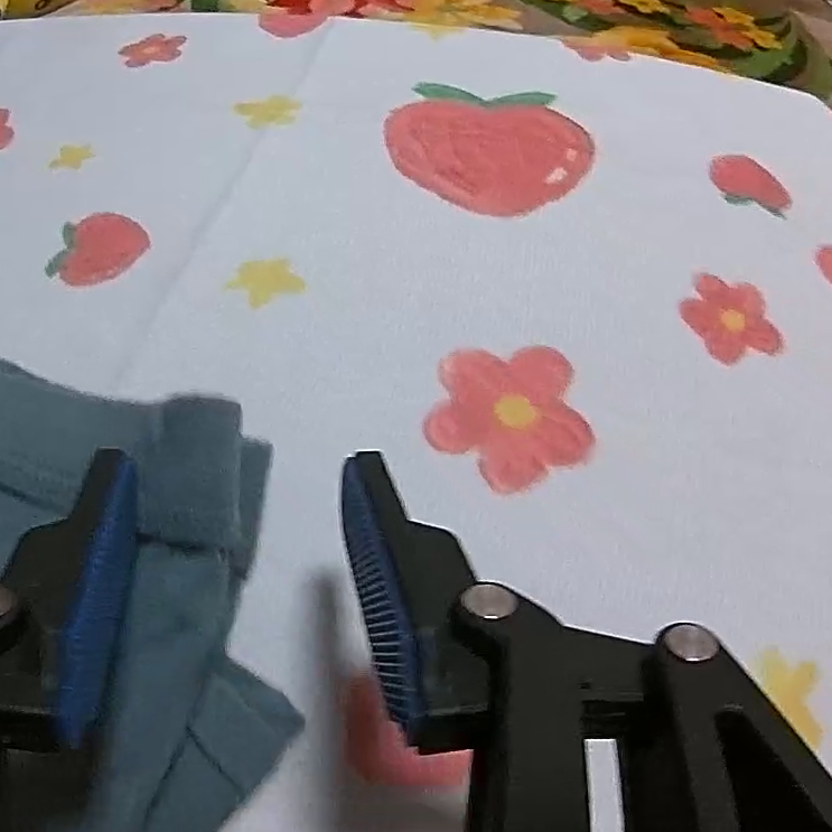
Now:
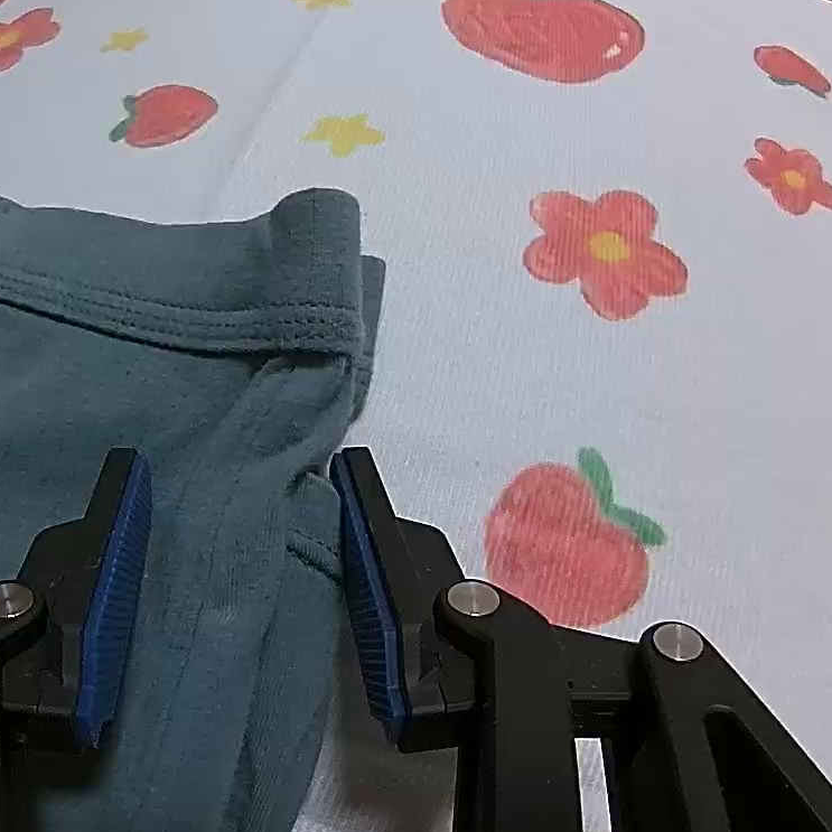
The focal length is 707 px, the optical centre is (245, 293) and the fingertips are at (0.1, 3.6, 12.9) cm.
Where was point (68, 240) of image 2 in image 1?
out of view
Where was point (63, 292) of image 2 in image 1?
out of view
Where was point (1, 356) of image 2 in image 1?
out of view
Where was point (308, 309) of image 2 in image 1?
[186, 506]
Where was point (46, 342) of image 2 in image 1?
out of view
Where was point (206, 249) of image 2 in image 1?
[107, 428]
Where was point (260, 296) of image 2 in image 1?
[152, 483]
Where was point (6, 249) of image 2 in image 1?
out of view
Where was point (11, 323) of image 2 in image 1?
out of view
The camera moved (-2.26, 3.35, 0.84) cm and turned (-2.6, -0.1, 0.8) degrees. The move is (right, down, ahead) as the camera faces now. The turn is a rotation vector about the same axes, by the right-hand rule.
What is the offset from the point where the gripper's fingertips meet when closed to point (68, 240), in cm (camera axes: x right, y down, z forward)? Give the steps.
Same point in image 1: out of view, so can't triangulate
Estimated depth ≈ 17.1 cm
Right of the camera = (x - centre x) · depth / focal length = (68 - 245) · 17.1 / 707 = -4.3 cm
Down from the camera = (y - centre y) · depth / focal length = (240 - 293) · 17.1 / 707 = -1.3 cm
Offset = (right, down, depth) - fingertips = (-4.3, -1.3, 17.1) - (0.1, 3.6, 12.9) = (-4.4, -4.9, 4.2) cm
Between the fingers? no
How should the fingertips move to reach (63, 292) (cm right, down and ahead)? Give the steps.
Same point in image 1: out of view, so can't triangulate
Estimated depth ≈ 16.1 cm
Right of the camera = (x - centre x) · depth / focal length = (63 - 245) · 16.1 / 707 = -4.1 cm
Down from the camera = (y - centre y) · depth / focal length = (292 - 293) · 16.1 / 707 = 0.0 cm
Offset = (right, down, depth) - fingertips = (-4.1, 0.0, 16.1) - (0.1, 3.6, 12.9) = (-4.2, -3.6, 3.2) cm
Between the fingers? no
